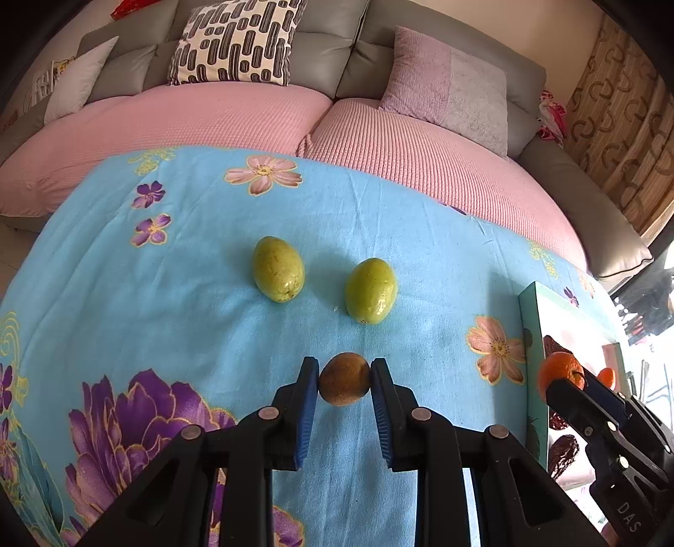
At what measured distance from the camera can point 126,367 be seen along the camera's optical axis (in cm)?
12.5

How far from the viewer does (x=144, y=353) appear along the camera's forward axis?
0.136m

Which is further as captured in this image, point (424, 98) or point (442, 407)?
point (424, 98)

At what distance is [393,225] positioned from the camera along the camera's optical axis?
26.2cm

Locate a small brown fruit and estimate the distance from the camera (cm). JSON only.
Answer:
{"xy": [343, 384], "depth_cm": 11.0}

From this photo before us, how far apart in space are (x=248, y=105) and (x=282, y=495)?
1.955ft

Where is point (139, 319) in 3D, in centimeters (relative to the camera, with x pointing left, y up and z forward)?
(14.7, -1.7, 14.6)

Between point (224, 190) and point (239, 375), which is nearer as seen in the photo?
point (239, 375)

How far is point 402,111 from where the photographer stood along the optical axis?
524 mm

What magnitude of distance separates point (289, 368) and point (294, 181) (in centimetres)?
20.1

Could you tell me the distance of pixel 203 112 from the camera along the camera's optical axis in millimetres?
349

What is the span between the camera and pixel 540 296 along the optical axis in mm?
244

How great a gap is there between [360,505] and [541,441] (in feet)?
0.517

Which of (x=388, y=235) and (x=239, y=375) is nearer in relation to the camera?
(x=239, y=375)

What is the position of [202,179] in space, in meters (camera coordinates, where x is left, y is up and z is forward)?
(0.152, 0.128, 0.233)

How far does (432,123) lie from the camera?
54.6 cm

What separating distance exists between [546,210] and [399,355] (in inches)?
22.69

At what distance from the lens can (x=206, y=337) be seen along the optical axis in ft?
0.518
